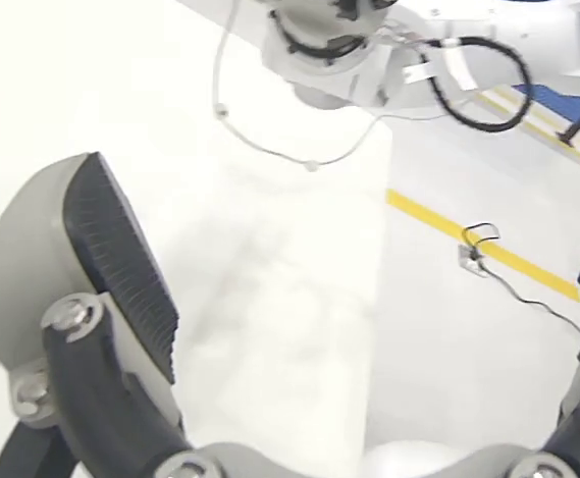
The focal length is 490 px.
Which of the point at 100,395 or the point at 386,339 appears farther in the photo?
the point at 386,339

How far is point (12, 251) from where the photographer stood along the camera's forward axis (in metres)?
0.10

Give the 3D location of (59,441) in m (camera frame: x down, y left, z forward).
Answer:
(0.033, 0.038, 0.090)

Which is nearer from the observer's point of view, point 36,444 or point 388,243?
point 36,444

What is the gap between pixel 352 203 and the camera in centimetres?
59.1

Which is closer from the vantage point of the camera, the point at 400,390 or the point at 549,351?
the point at 400,390

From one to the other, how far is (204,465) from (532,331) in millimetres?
1877

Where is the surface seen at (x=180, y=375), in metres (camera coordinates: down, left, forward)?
(0.095, 0.075, 0.372)

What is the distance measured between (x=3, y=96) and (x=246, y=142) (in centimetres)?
23.4

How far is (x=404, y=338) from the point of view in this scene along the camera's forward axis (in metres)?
1.45

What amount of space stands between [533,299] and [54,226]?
2.01 metres

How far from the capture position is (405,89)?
0.32m

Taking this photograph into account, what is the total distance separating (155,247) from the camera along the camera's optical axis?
427 mm

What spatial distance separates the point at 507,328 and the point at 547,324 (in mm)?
240

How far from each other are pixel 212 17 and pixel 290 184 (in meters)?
1.98

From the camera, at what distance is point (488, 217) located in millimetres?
2064

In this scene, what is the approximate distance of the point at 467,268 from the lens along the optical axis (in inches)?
69.97

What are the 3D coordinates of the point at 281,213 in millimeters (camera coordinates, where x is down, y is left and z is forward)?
(-27, 8, 522)

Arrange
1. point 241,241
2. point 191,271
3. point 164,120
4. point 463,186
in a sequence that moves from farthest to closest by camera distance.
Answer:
point 463,186 > point 164,120 > point 241,241 > point 191,271

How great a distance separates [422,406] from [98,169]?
135.1 centimetres

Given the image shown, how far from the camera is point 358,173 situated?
639mm

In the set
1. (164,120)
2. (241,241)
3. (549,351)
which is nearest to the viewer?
(241,241)

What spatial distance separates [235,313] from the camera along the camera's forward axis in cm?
42.3
